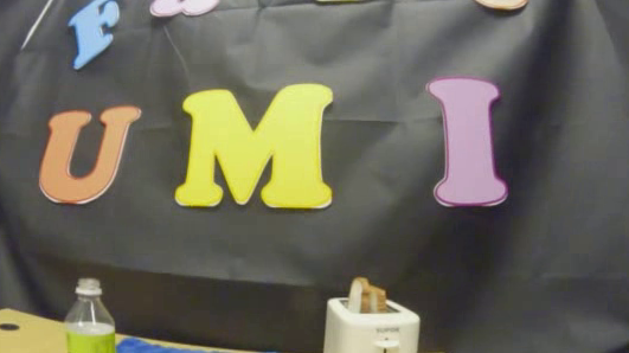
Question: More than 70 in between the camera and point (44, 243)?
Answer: no

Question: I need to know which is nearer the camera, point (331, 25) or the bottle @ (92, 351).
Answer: The bottle @ (92, 351) is closer to the camera.

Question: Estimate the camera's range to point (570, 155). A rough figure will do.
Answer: Point (570, 155) sits about 0.69 m away.

